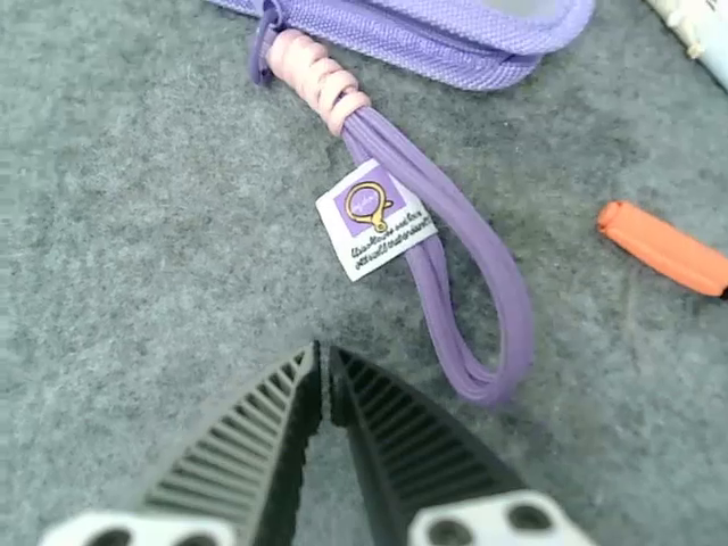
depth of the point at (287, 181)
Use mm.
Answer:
Roughly 163 mm from the viewpoint.
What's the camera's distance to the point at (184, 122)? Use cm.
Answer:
It's about 16.6 cm away.
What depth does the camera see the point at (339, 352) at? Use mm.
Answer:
It's roughly 133 mm from the lens.
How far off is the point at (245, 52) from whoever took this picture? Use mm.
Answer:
The depth is 173 mm.
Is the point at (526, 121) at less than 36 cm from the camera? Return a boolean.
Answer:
True
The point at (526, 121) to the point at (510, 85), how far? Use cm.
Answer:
It comes to 1.4 cm.
